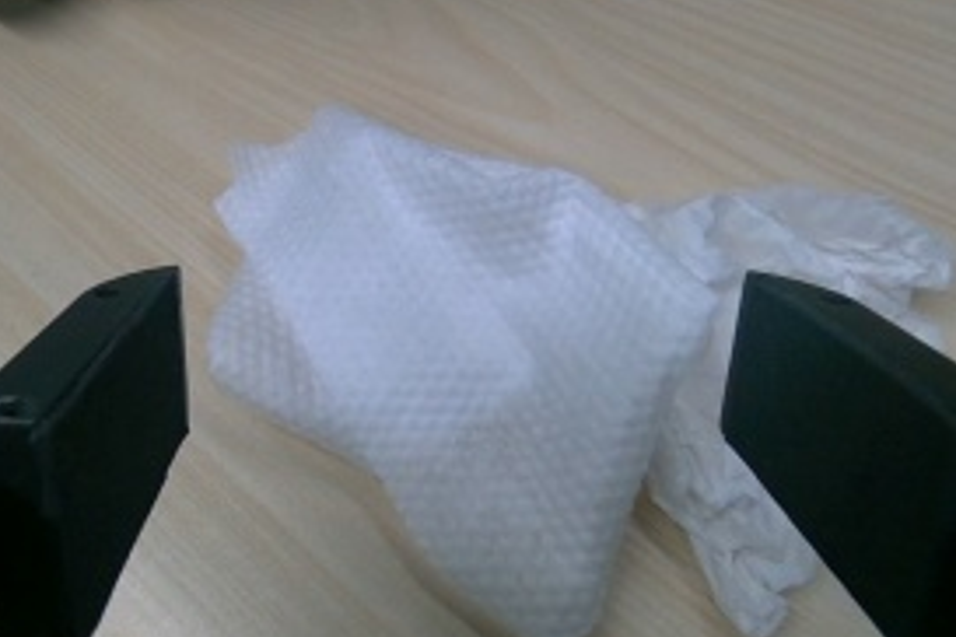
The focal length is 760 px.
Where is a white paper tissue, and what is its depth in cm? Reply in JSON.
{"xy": [478, 316], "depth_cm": 16.9}
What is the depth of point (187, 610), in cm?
15.7
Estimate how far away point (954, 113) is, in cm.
20.8
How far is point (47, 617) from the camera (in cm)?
6.6
